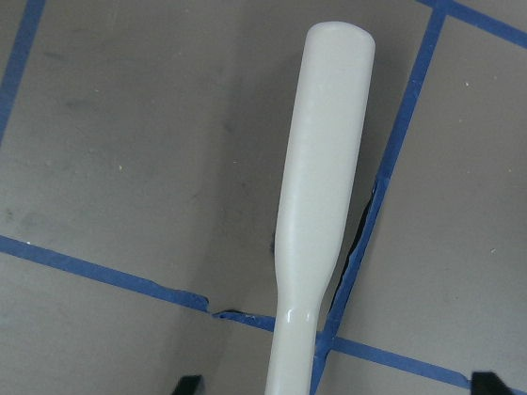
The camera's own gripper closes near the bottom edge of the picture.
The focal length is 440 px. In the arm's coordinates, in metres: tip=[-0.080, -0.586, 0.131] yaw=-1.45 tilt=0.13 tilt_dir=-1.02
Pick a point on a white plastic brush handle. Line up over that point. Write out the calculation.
White plastic brush handle: at (329, 110)
Spot straight below the gripper: (309, 327)
Error right in the image ~ 0.012 m
Error up in the image ~ 0.118 m
Image right, in the arm's axes = (cos(yaw), sin(yaw)) = (cos(-1.45), sin(-1.45)) = (0.121, -0.993)
Image up, in the arm's axes = (-sin(yaw), cos(yaw)) = (0.993, 0.121)
Move = error right * image right + error up * image up = 0.012 * (0.121, -0.993) + 0.118 * (0.993, 0.121) = (0.119, 0.002) m
Goal = tip + move = (-0.080, -0.586) + (0.119, 0.002) = (0.039, -0.584) m
Distance to move = sqrt(0.119**2 + 0.002**2) = 0.119 m
Lined up before moving (within 0.02 m)? 0.119 >= 0.02, so no
